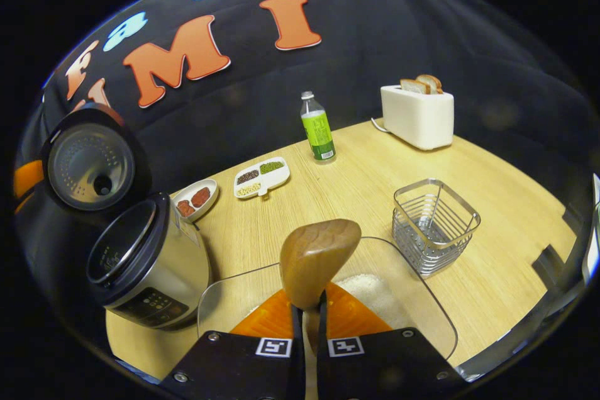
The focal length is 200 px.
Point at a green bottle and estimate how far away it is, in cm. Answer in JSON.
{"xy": [313, 113], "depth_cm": 42.8}
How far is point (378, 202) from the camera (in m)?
0.352
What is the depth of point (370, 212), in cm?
33.6
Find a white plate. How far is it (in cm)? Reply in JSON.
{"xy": [271, 179], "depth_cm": 50.2}
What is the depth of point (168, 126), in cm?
54.7
